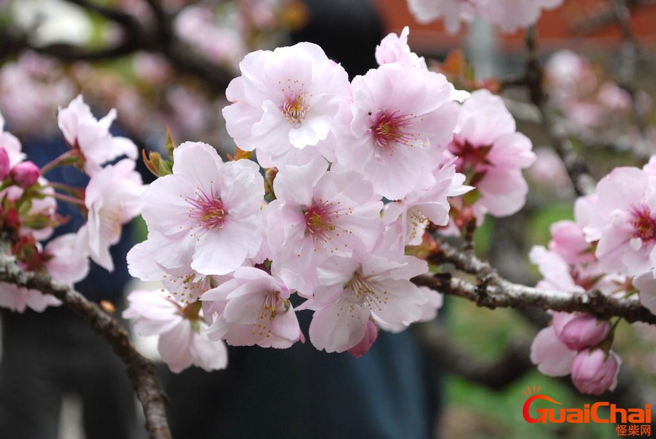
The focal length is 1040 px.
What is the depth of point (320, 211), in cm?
29.0
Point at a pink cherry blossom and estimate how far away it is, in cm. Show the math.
Position in the image: (396, 127)
Endpoints: (377, 191), (416, 68)
Span in pixels = sqrt((416 - 377)^2 + (191 - 68)^2) = 129 px
Real span: about 3.6 cm
Distance from the camera = focal length * real span / span in pixels = 1040 * 3.6 / 129 = 29.0 cm
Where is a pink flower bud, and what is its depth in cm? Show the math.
Position in the image: (583, 332)
Endpoints: (558, 337), (610, 326)
Span in pixels = sqrt((610 - 558)^2 + (337 - 326)^2) = 53 px
Real span: about 1.7 cm
Distance from the camera = focal length * real span / span in pixels = 1040 * 1.7 / 53 = 33.4 cm
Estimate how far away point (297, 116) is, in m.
0.28
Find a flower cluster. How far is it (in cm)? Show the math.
Position in the image: (318, 202)
Endpoints: (131, 317), (491, 97)
Span in pixels = sqrt((491 - 131)^2 + (317 - 97)^2) = 422 px
Real span: about 11.9 cm
Distance from the camera = focal length * real span / span in pixels = 1040 * 11.9 / 422 = 29.3 cm
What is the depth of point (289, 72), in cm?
29.3
